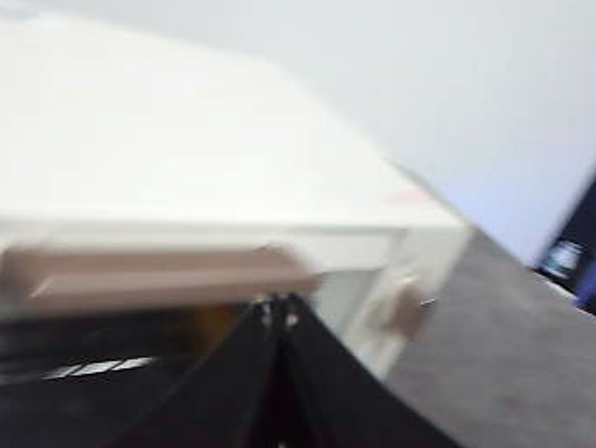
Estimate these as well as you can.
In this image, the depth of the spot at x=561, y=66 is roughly 1.33 metres.
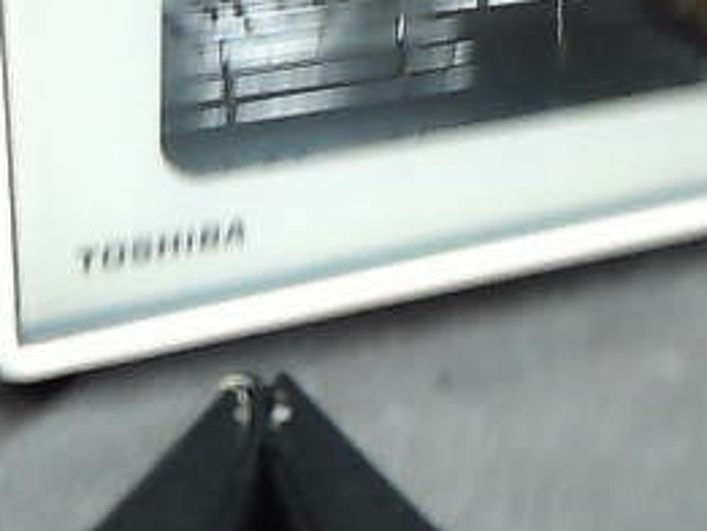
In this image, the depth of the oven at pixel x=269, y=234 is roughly 0.29 metres.
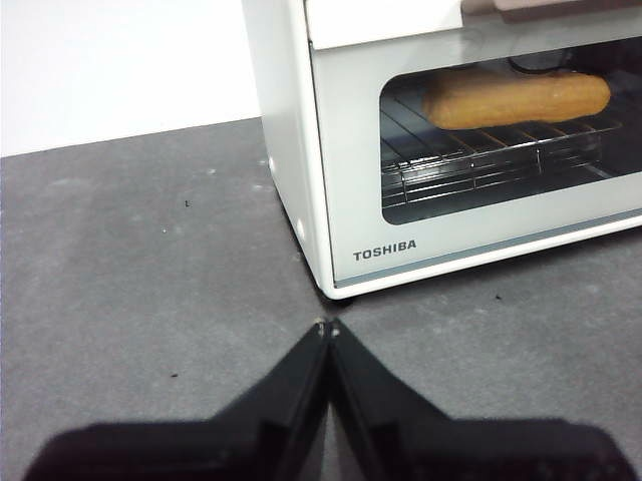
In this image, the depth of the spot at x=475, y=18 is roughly 0.22 metres.
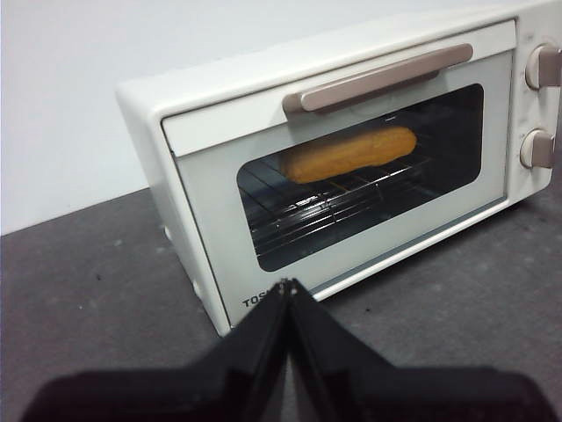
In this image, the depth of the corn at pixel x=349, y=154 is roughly 0.36 metres.
